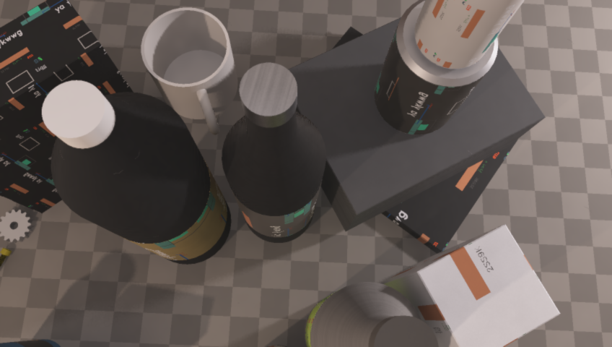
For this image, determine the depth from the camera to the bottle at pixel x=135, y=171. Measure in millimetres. ~296 mm.
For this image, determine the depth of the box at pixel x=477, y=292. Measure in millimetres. ~340 mm.
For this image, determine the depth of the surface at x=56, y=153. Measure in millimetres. ~302 mm.
